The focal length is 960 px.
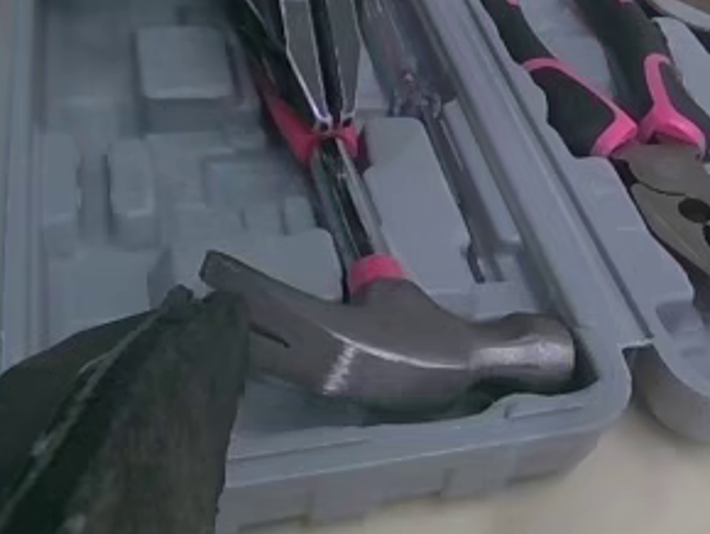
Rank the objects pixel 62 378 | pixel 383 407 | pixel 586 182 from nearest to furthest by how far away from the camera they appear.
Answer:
pixel 62 378 → pixel 383 407 → pixel 586 182

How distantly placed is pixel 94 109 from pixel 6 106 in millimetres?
20

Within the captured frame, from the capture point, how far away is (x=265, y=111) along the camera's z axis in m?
0.248

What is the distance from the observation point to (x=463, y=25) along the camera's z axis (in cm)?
27.2

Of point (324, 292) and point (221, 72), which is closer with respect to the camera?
point (324, 292)

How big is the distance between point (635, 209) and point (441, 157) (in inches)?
1.97

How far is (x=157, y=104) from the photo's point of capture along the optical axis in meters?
0.238

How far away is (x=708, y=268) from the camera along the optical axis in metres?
0.215

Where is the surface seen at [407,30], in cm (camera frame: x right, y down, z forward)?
(1.5, -6.8, 27.8)

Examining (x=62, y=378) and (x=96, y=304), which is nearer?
(x=62, y=378)

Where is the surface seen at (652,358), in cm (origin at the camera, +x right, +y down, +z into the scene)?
(6.2, 1.9, 19.7)

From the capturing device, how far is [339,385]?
0.179 metres

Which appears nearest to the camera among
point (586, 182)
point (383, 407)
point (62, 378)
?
point (62, 378)

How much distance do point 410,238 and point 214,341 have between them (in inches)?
4.71

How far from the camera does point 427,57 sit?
266mm

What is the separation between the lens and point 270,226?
0.219m

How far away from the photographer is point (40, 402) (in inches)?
2.84

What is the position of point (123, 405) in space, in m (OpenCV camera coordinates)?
(-0.016, 0.010, 0.073)

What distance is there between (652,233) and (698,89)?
0.073 metres

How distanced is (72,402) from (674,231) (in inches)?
7.01

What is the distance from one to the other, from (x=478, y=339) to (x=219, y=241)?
0.198 ft

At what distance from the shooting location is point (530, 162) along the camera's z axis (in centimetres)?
23.0
